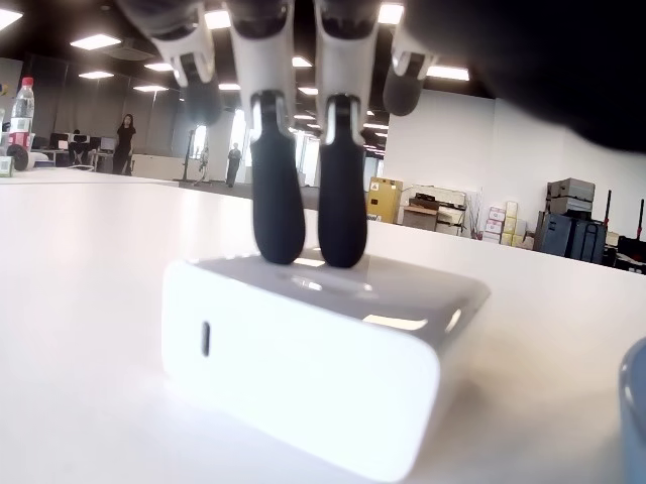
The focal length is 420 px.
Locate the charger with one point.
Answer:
(314, 357)

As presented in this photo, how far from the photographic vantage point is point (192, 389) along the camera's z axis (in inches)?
3.92
